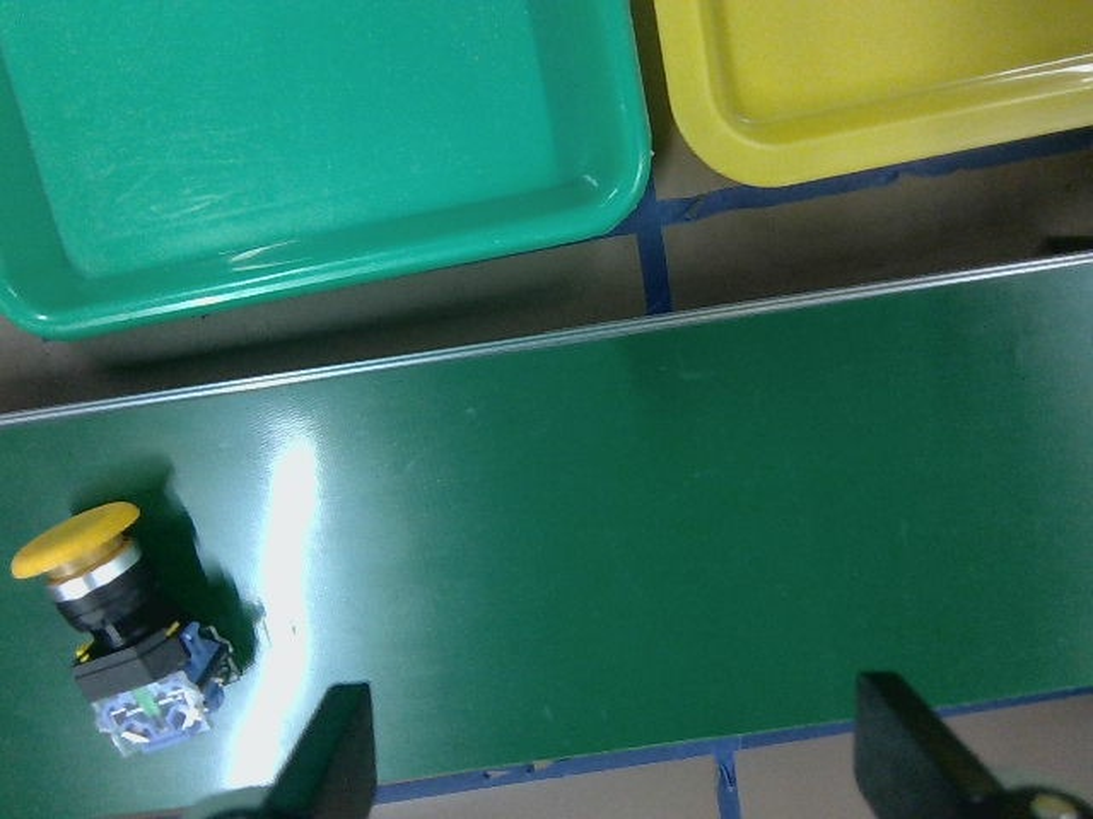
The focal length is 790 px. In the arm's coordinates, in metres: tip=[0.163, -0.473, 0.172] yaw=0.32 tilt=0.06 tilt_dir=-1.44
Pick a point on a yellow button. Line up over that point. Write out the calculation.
Yellow button: pixel (77, 541)
Going straight down, the gripper lands at: (589, 529)
Gap right in the image ~ -0.158 m
Gap up in the image ~ 0.006 m
Image right, in the arm's axes = (cos(yaw), sin(yaw)) = (cos(0.32), sin(0.32)) = (0.949, 0.315)
Image up, in the arm's axes = (-sin(yaw), cos(yaw)) = (-0.315, 0.949)
Move = gap right * image right + gap up * image up = -0.158 * (0.949, 0.315) + 0.006 * (-0.315, 0.949) = (-0.152, -0.044) m
New position = tip + move = (0.163, -0.473) + (-0.152, -0.044) = (0.011, -0.517) m
Distance to move = sqrt((-0.152)**2 + (-0.044)**2) = 0.158 m
Lined up before the move (within 0.02 m)? 0.158 >= 0.02, so no
